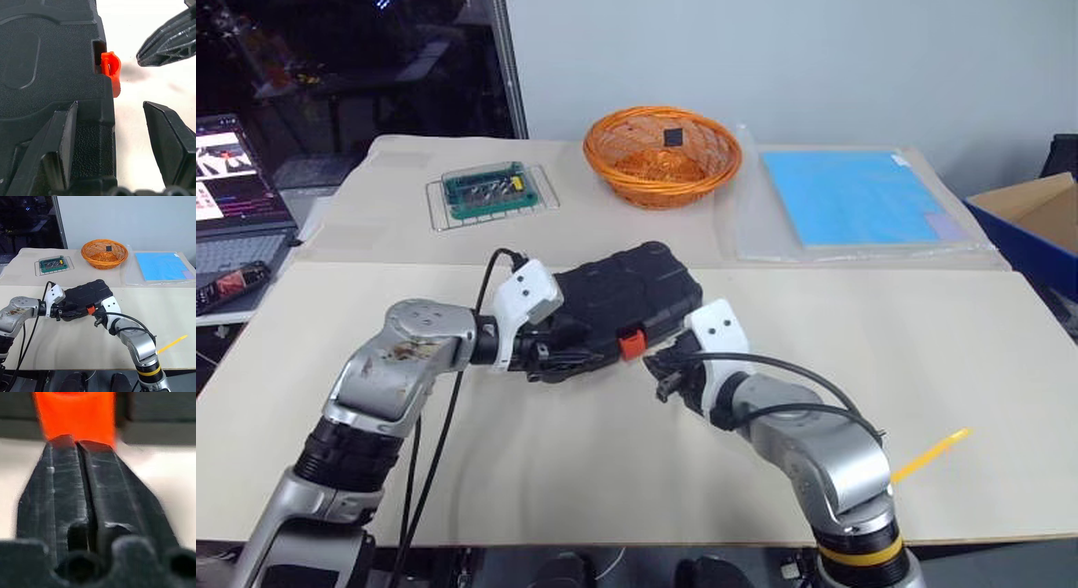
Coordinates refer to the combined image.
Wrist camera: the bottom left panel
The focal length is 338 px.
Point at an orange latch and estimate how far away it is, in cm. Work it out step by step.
Location: (74, 407)
Endpoints: (35, 411), (115, 408)
Span in the image = sqrt((115 - 35)**2 + (411 - 408)**2) = 80 px
Physical span ~ 3.1 cm
Distance = focal length * physical span / span in the image = 338 * 3.1 / 80 = 13.1 cm
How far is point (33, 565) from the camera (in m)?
0.061
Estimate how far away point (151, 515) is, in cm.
7.1
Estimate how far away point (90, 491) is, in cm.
7.5
